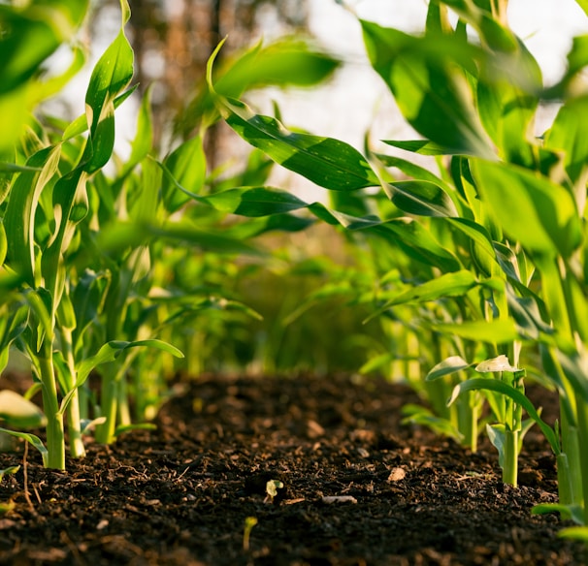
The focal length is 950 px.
farther from camera (the green leaf at pixel x=296, y=145 vs the sunlit leaf at pixel x=430, y=86): The green leaf.
depth to the green stem at pixel x=74, y=399: 0.825 metres.
the twig on soil at pixel x=26, y=480 depth (from camera): 0.703 metres.
